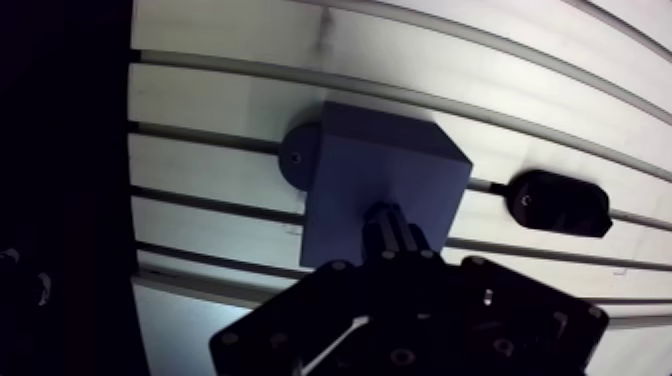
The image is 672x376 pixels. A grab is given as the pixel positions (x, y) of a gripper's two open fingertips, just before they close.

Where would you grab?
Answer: [[556, 233], [572, 173]]

